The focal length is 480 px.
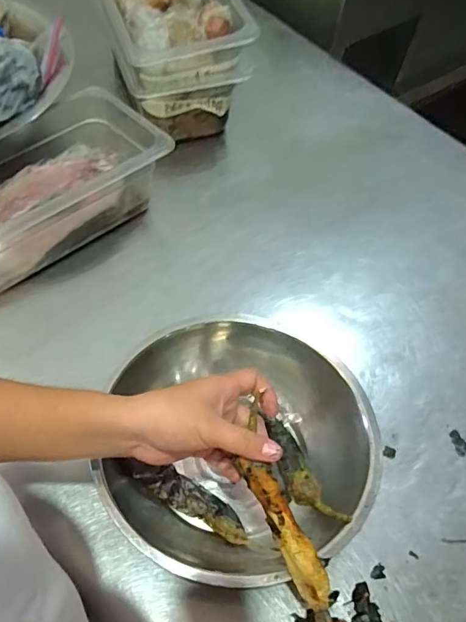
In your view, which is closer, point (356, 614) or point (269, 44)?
point (356, 614)

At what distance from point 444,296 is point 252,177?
12.37 inches

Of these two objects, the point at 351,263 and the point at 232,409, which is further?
the point at 351,263

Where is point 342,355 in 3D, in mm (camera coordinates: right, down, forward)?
(116, 62, 557)

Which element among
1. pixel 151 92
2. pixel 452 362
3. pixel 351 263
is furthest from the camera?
pixel 151 92

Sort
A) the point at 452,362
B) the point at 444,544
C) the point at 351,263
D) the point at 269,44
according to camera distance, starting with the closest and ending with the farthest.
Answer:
1. the point at 444,544
2. the point at 452,362
3. the point at 351,263
4. the point at 269,44

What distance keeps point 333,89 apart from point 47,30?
17.85 inches

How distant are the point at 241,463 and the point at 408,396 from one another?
0.863 feet

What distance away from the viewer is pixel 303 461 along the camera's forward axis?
1.396ft

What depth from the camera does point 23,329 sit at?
23.44 inches

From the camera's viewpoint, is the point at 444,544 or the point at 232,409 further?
the point at 444,544

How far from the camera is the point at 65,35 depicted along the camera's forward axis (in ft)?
2.426

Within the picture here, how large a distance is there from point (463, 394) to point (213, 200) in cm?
41.3

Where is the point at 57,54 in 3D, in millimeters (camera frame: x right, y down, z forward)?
(-258, -344, 741)

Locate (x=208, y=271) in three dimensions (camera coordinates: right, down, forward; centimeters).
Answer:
(-3.7, -3.7, 63.1)

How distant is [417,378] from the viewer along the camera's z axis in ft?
1.795

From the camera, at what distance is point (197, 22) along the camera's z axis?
74.8 centimetres

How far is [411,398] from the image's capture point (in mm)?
531

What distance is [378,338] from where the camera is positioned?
1.888 feet

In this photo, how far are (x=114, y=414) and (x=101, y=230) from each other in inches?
14.65

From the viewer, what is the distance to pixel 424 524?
44.2cm

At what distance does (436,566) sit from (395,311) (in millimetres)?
283

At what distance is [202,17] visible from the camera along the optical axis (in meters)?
0.750
